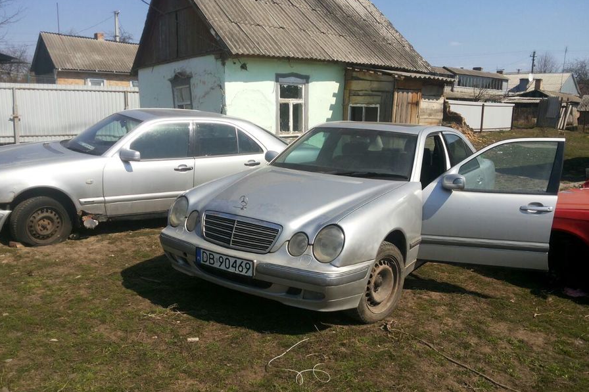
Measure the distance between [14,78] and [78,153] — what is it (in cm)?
4778

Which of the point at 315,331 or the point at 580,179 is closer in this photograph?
the point at 315,331

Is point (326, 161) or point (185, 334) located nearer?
point (185, 334)

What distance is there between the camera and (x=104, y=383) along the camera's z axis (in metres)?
2.90

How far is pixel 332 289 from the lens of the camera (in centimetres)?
334

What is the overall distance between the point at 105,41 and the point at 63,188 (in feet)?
110

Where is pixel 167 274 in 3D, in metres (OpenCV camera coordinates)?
(-1.26, 0.78, 4.83)

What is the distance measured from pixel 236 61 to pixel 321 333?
944 cm

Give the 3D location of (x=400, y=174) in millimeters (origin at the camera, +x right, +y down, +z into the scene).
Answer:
(947, -189, 4384)

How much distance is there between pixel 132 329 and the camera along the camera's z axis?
3.62 m

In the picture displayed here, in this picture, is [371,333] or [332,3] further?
[332,3]

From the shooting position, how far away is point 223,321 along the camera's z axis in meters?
3.81

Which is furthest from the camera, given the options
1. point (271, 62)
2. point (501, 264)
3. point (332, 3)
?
point (332, 3)

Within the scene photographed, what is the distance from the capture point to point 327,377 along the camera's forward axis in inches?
122

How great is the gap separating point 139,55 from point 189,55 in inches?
147

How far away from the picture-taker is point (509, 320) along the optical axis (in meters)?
4.11

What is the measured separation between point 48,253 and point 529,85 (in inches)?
2780

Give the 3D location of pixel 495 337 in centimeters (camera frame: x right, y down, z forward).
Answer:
(156, 110, 379)

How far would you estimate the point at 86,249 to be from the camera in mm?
5573

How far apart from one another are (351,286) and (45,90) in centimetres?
1627

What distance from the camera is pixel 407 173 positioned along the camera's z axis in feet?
14.4

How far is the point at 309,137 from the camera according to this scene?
16.8 ft

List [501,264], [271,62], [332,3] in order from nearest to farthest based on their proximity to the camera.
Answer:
[501,264] → [271,62] → [332,3]
